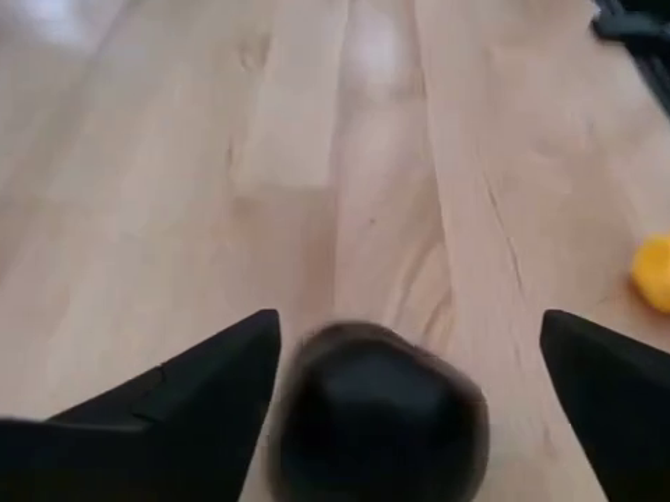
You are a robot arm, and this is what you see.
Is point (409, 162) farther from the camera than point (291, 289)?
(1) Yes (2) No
1
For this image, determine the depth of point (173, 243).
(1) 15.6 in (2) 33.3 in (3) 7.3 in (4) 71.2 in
3
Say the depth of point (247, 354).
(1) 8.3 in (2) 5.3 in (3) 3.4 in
3
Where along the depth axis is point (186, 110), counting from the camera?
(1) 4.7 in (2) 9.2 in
2
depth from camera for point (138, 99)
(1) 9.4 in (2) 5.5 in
1
